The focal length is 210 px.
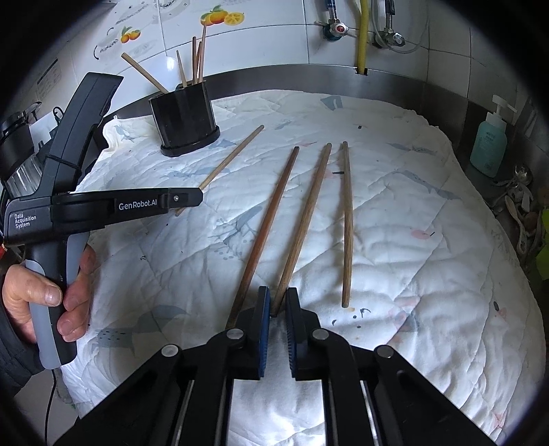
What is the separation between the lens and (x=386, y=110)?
1.176 feet

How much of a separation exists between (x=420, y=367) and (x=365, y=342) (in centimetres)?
4.0

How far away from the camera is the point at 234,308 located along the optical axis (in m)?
0.123

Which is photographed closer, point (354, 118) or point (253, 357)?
point (253, 357)

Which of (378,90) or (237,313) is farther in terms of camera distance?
(378,90)

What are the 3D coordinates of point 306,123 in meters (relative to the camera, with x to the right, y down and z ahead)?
(0.056, -0.206, 0.339)

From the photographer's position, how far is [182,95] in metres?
0.239

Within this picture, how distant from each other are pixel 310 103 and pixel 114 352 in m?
0.500

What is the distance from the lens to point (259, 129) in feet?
1.094

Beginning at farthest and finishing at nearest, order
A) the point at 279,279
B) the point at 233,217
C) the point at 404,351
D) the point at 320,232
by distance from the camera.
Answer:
the point at 233,217
the point at 320,232
the point at 279,279
the point at 404,351

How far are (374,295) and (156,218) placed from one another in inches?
8.24

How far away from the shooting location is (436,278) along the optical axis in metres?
0.121

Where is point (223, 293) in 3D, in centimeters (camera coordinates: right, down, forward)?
(-3.4, 3.7, 13.3)

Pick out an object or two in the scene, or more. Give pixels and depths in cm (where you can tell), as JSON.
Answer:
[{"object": "yellow hose", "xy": [362, 34]}, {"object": "soap bottle", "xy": [488, 143]}, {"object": "single pale chopstick", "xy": [232, 156], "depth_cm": 26.5}, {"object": "black holder", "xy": [185, 116], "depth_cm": 26.7}]

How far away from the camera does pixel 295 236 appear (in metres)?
0.156

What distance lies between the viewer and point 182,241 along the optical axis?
0.551 feet

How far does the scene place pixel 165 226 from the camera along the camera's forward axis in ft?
0.600

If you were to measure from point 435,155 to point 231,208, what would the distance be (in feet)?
1.035
